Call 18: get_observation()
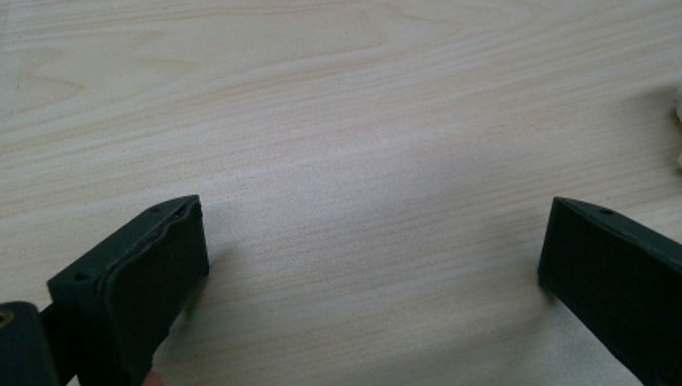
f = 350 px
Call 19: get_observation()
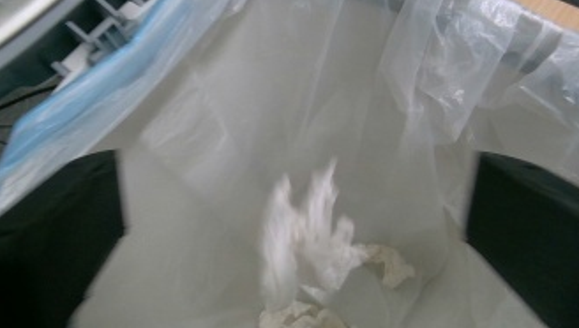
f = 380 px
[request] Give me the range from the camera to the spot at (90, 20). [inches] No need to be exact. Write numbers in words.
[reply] five inches
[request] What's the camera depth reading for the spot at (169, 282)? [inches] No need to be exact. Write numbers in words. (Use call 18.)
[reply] three inches
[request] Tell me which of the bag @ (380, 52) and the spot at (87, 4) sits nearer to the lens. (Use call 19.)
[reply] the spot at (87, 4)
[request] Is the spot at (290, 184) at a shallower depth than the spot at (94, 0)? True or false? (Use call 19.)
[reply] false
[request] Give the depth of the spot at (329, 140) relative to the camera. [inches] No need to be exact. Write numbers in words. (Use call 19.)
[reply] nine inches
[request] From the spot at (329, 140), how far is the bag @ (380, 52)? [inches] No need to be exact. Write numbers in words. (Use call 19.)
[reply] three inches
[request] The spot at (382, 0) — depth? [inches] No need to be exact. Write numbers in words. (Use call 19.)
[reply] six inches
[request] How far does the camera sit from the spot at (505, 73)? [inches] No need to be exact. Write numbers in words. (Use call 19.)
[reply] six inches
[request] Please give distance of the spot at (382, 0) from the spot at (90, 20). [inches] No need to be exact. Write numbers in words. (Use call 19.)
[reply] five inches
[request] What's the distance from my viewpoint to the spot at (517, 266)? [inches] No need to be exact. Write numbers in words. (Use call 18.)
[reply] four inches
